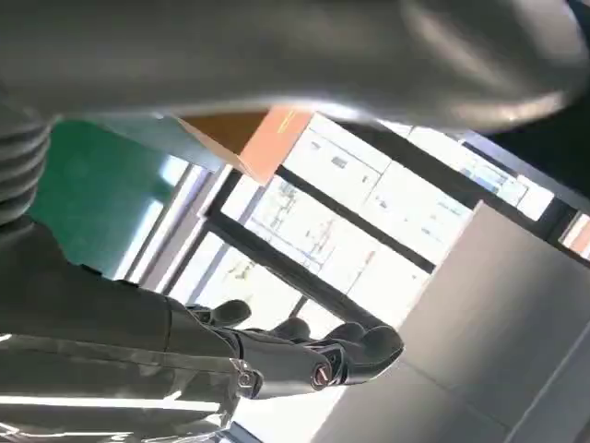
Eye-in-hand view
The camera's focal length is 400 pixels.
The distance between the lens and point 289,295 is 2.91 m.
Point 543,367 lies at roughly 2.55 m from the camera.
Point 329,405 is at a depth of 2.76 m.
